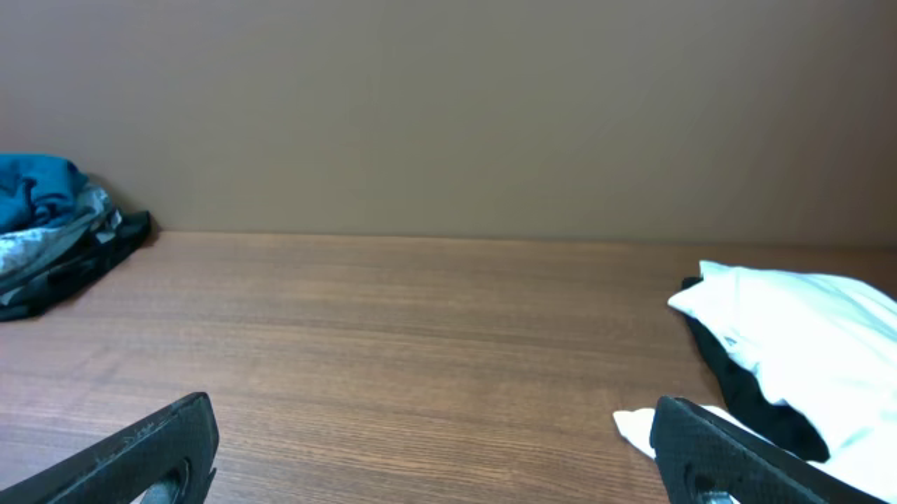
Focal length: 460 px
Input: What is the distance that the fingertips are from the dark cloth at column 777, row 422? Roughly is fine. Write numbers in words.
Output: thirty-two centimetres
